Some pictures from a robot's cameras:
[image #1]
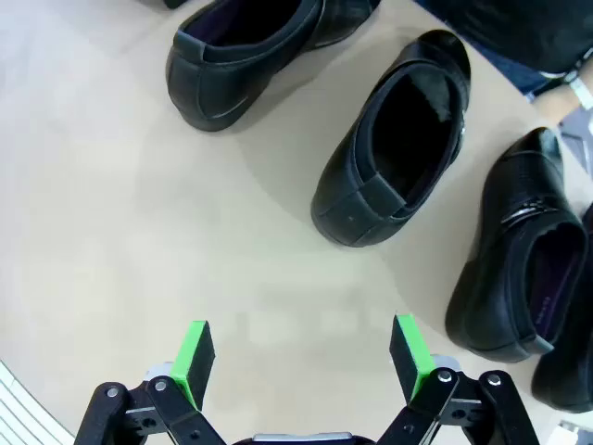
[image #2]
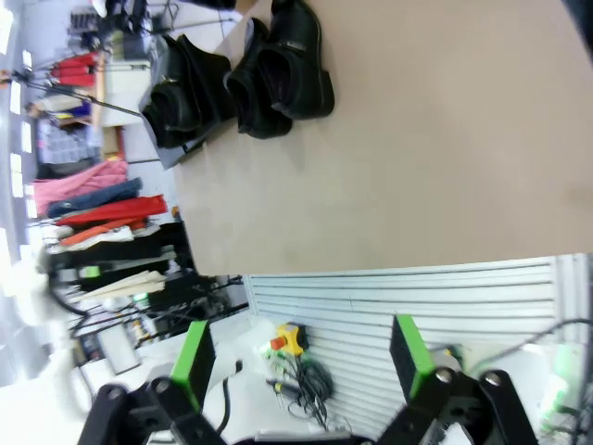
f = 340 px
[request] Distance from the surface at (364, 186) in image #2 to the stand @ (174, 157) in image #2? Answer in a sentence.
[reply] Taking depth into account, the stand @ (174, 157) in image #2 and the surface at (364, 186) in image #2 are 25.7 inches apart.
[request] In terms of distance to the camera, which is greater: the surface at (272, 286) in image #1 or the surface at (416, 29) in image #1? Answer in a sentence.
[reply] Of the surface at (272, 286) in image #1 and the surface at (416, 29) in image #1, the one sitting further away is the surface at (416, 29) in image #1.
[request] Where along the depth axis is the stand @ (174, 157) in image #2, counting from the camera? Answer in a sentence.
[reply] The estimated depth of the stand @ (174, 157) in image #2 from the camera is 37.2 inches.
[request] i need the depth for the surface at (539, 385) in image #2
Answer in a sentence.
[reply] The surface at (539, 385) in image #2 is at a depth of 16.5 inches.
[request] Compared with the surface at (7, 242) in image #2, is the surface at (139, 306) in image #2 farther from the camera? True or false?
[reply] false
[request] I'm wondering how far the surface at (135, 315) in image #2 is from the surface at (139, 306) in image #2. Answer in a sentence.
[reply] The 3D distance between the surface at (139, 306) in image #2 and the surface at (135, 315) in image #2 comes to 5.8 inches.
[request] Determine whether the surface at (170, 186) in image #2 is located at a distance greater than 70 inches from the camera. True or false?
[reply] true
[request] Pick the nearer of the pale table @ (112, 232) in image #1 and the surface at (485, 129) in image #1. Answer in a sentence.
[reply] When the pale table @ (112, 232) in image #1 and the surface at (485, 129) in image #1 are compared by distance to the camera, the closer is the pale table @ (112, 232) in image #1.
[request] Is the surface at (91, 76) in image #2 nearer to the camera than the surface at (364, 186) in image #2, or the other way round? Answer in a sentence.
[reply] Between the surface at (364, 186) in image #2 and the surface at (91, 76) in image #2, the one that comes first in depth is the surface at (364, 186) in image #2.
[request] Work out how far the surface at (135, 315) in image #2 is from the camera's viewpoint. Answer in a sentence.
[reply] The depth of the surface at (135, 315) in image #2 is 115.3 inches.
